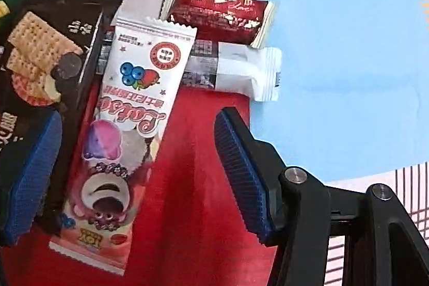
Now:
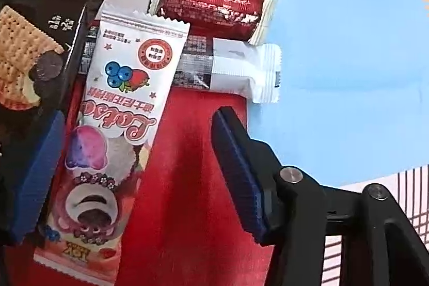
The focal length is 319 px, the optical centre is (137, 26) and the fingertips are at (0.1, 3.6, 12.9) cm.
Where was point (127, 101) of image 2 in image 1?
[139, 98]
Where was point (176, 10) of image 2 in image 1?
[184, 16]
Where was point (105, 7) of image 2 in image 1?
[120, 13]
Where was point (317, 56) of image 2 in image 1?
[316, 59]
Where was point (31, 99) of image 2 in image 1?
[52, 96]
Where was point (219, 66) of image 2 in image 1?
[224, 67]
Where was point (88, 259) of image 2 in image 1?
[101, 246]
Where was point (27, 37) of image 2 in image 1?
[49, 40]
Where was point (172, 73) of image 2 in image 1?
[180, 73]
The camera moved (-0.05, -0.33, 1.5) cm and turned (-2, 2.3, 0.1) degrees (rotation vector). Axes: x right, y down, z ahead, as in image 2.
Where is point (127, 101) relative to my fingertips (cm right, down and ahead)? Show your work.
Same point in image 1: (139, 98)
Lens distortion: small
Without the rotation = (139, 98) rotated by (2, -2.3, -0.1) degrees = (126, 86)
Disparity in y = 86 - 101 = -15 px
Pixels from centre = 86 - 26 = 60 px
Depth = (focal length * move down - pixels from centre * move ahead) / disparity = (319 * (-0.33) - 60 * 1.5) / (-15) = (-105.27 - 90) / (-15) = -195.27 / (-15) = 13.0 cm
Right of the camera = (x - centre x) * depth / focal length = (127 - 137) * 13.0 / 319 = -0.4 cm
Down from the camera = (y - centre y) * depth / focal length = (101 - 26) * 13.0 / 319 = 3.1 cm
Offset = (right, down, depth) - fingertips = (-0.4, 3.1, 13.0) - (0.1, 3.6, 12.9) = (-0.5, -0.5, 0.1) cm
Between the fingers? yes
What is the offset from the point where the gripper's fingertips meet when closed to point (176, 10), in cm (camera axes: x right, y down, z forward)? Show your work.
Same point in image 1: (184, 16)
Lens distortion: small
Without the rotation = (184, 16) rotated by (2, -2.3, -0.1) degrees = (171, 5)
Disparity in x = 171 - 176 = -5 px, too small to triangulate
Depth by eye: about 15.2 cm
Right of the camera = (x - centre x) * depth / focal length = (176 - 137) * 15.2 / 319 = 1.9 cm
Down from the camera = (y - centre y) * depth / focal length = (10 - 26) * 15.2 / 319 = -0.8 cm
Offset = (right, down, depth) - fingertips = (1.9, -0.8, 15.2) - (0.1, 3.6, 12.9) = (1.8, -4.4, 2.3) cm
Between the fingers? no
